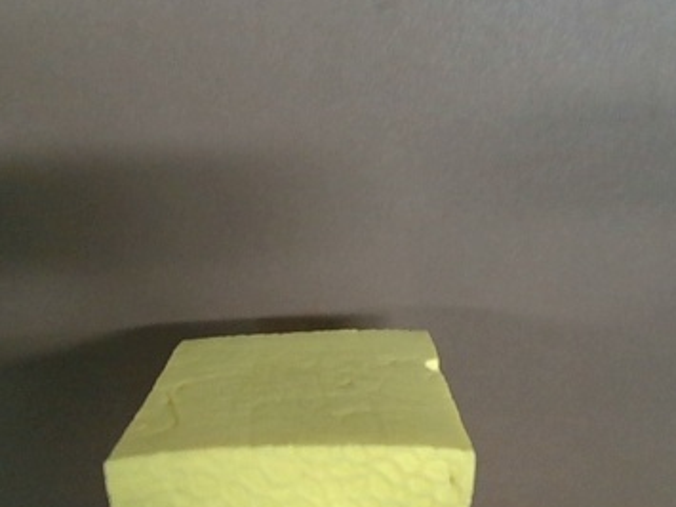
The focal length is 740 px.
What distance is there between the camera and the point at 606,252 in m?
0.20

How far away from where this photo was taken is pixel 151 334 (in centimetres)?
20.7

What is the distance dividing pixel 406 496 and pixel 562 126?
11.7 centimetres

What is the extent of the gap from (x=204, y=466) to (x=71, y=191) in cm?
10.8

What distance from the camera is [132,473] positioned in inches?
4.58

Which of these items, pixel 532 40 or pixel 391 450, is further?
pixel 532 40

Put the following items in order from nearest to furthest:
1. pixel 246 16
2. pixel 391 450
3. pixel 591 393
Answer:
pixel 391 450 < pixel 246 16 < pixel 591 393

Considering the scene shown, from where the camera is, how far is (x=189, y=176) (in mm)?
197

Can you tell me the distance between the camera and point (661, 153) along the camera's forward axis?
198 millimetres

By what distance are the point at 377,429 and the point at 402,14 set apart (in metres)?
0.11

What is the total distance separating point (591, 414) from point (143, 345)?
131 mm

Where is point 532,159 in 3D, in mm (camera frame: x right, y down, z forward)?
(53, -26, 198)

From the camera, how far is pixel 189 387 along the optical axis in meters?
0.14

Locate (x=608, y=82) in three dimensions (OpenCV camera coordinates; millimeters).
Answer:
(72, -45, 193)

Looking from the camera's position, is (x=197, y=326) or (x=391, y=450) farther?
(x=197, y=326)

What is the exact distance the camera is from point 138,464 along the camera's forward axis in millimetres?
116

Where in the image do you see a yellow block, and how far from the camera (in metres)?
[290,466], 0.116 metres

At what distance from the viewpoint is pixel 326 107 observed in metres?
0.19
